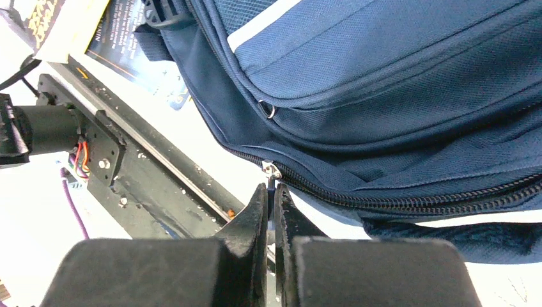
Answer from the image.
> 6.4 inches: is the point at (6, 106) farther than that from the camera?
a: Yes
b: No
a
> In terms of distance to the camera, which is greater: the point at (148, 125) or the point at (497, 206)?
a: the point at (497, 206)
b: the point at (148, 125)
b
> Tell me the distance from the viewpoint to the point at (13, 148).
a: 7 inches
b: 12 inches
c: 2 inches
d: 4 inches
b
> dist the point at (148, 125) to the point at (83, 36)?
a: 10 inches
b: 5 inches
b
